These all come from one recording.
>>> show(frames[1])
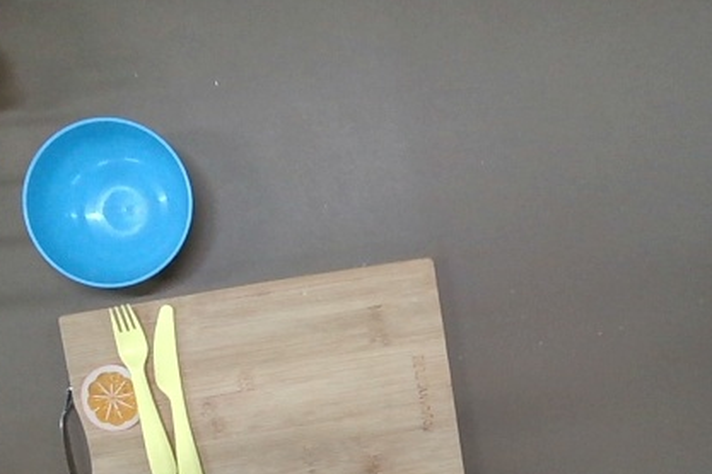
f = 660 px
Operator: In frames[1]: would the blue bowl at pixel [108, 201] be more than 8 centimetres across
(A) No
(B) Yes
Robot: B
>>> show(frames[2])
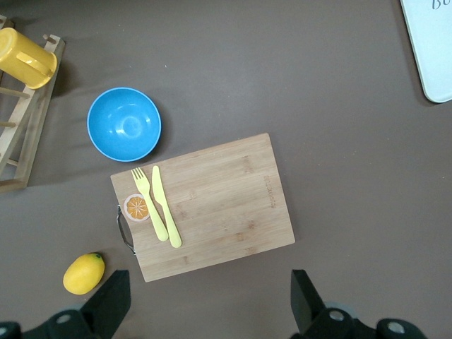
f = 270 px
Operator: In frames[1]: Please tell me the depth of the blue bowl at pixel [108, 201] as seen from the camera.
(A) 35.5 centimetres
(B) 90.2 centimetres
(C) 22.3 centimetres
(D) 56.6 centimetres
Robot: D
